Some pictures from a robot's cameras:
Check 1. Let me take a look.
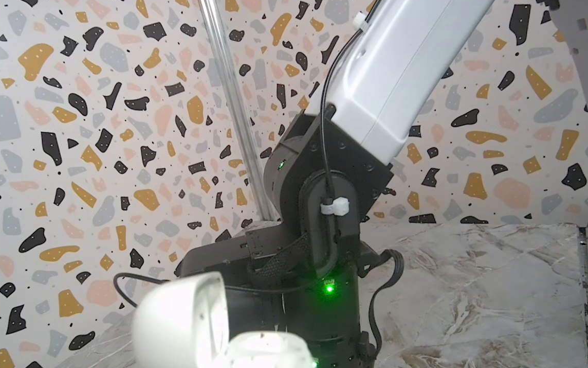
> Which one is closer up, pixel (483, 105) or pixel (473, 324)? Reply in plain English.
Measured from the camera, the closer of pixel (483, 105) and pixel (473, 324) is pixel (473, 324).
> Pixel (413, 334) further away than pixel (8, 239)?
No
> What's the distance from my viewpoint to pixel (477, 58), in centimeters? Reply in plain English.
Pixel (477, 58) is at a depth of 67.7 centimeters.
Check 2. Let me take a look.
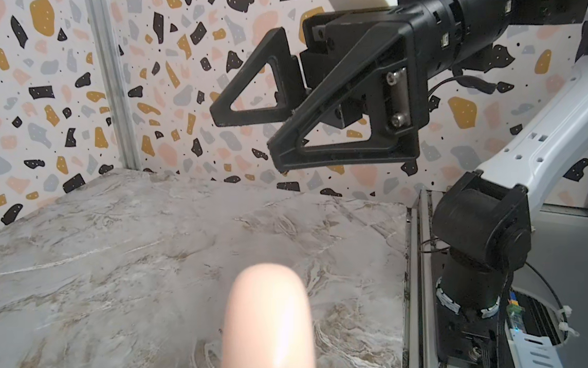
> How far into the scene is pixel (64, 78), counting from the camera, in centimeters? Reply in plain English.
Judging by eye, pixel (64, 78) is 72.8 centimeters from the camera.
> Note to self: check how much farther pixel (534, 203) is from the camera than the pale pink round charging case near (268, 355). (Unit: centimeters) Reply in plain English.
Pixel (534, 203) is more remote from the camera than the pale pink round charging case near (268, 355) by 31.3 centimeters.
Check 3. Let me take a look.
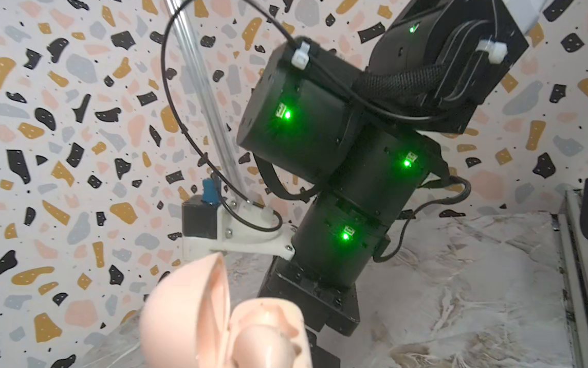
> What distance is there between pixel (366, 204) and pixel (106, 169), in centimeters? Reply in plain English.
The 3D distance between pixel (366, 204) and pixel (106, 169) comes to 65.0 centimeters.
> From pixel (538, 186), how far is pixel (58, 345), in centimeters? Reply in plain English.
The actual distance between pixel (538, 186) and pixel (58, 345) is close to 93.4 centimeters.
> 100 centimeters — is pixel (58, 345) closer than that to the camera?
Yes
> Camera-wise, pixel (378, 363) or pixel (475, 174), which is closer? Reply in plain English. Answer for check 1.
When pixel (378, 363) and pixel (475, 174) are compared by distance to the camera, the closer is pixel (378, 363).
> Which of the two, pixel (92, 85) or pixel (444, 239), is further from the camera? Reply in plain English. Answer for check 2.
For pixel (92, 85) versus pixel (444, 239), the deeper object is pixel (92, 85).
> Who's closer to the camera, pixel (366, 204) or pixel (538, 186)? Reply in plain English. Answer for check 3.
Of the two, pixel (366, 204) and pixel (538, 186), the one nearest the camera is pixel (366, 204).
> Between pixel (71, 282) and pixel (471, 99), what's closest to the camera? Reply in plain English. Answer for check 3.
Looking at pixel (71, 282) and pixel (471, 99), what sits nearer the lens is pixel (471, 99).
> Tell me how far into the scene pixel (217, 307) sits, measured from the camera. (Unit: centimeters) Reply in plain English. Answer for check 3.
The camera's distance to pixel (217, 307) comes out to 8.6 centimeters.
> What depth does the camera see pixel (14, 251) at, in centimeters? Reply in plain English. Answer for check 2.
From where the picture was taken, pixel (14, 251) is about 53.4 centimeters away.
